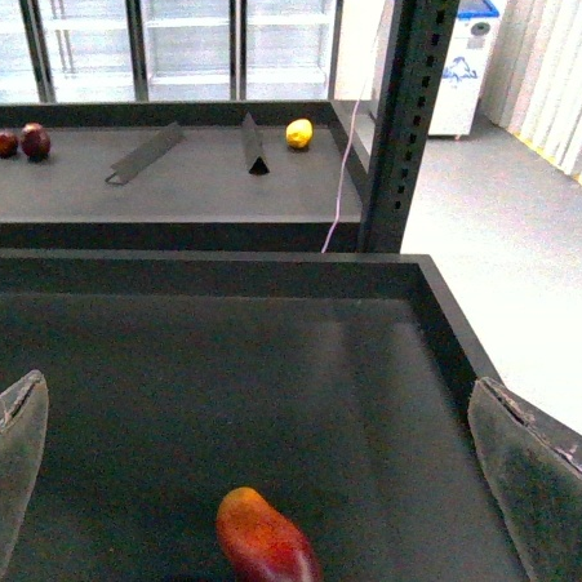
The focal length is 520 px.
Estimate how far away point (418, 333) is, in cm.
75.0
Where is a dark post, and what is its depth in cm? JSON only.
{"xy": [422, 92], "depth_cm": 66.4}
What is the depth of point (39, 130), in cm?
131.4
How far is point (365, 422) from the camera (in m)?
0.613
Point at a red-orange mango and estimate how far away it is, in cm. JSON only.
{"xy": [260, 543], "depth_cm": 44.2}
